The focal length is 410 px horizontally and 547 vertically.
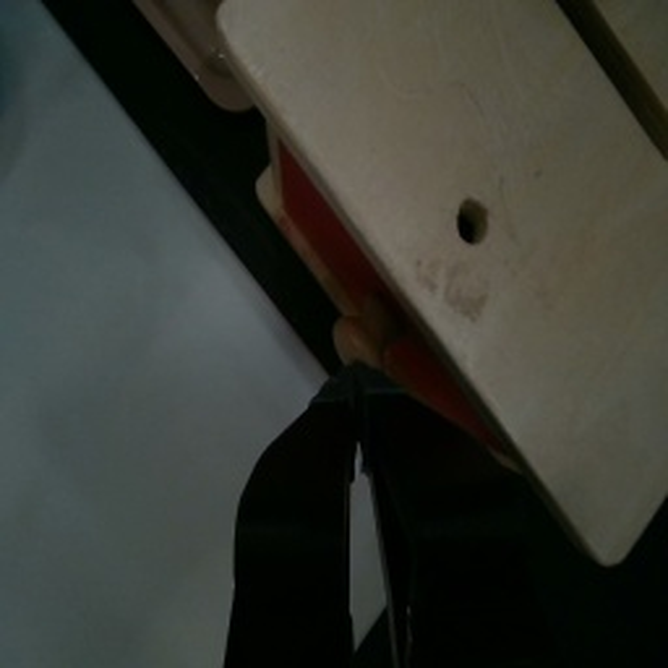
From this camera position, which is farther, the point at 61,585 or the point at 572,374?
the point at 61,585

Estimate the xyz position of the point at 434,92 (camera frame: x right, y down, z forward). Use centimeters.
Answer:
(2.1, -3.8, 8.4)

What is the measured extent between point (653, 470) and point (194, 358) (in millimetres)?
160

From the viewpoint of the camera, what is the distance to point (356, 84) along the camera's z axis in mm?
83

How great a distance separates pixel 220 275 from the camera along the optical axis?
18.0 centimetres

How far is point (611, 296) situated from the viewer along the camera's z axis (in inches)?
3.53

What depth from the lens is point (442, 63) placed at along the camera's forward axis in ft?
0.28

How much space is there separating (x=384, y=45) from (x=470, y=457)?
65mm

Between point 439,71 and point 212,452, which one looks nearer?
point 439,71

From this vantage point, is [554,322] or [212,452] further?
[212,452]

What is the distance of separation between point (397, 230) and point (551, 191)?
0.04 metres

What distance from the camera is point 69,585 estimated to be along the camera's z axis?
0.17 m

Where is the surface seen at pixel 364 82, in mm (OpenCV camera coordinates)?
(6, -39, 83)

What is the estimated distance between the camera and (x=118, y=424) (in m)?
0.17

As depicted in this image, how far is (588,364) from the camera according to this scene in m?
0.09

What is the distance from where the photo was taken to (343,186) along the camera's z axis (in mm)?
81

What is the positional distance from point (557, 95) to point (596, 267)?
0.03m

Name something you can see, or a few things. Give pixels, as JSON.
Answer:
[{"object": "drawer", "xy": [319, 223]}]
